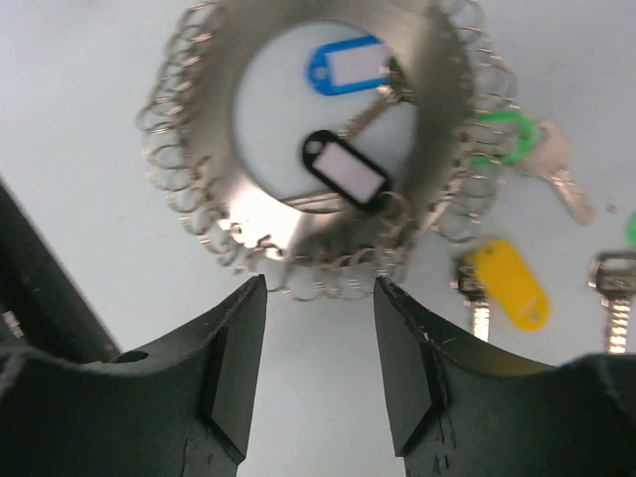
Which side of the metal key near [547, 163] would you tap to send it toward the middle of the picture, right or left?
right
Would shifting the yellow key near [511, 285] to the left, in the camera's view, reduce its clearance from the blue tag near [345, 67]?
yes
To line the blue tag near [345, 67] up horizontally with the yellow key near [511, 285] in the image, which way should it not slide, left or right?
left
Is the horizontal gap from the metal key near [547, 163] to the left edge bigger than half the image width?
yes
